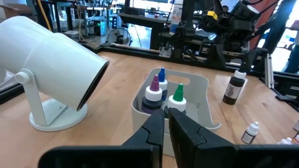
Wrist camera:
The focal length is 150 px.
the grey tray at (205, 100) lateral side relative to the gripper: Right.
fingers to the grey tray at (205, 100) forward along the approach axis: 7.9 inches.
